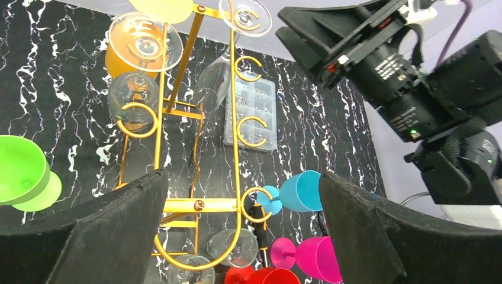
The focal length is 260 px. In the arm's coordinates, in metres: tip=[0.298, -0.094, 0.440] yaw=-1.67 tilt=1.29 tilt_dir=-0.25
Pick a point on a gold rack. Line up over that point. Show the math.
Gold rack: at (182, 207)
Spot straight below the gripper: (193, 198)
Error right in the picture ~ -0.009 m
Error up in the picture ~ -0.008 m
Picture right, in the arm's axes = (cos(yaw), sin(yaw)) = (cos(-1.67), sin(-1.67)) = (-0.099, -0.995)
Picture up, in the arm's axes = (-sin(yaw), cos(yaw)) = (0.995, -0.099)
Move = error right * picture right + error up * picture up = -0.009 * (-0.099, -0.995) + (-0.008) * (0.995, -0.099) = (-0.007, 0.010) m
New position = tip + move = (0.298, -0.094) + (-0.007, 0.010) = (0.291, -0.084) m
Distance to move = sqrt((-0.007)**2 + 0.010**2) = 0.012 m
Lined up already (within 0.02 m)? 0.012 < 0.02, so yes
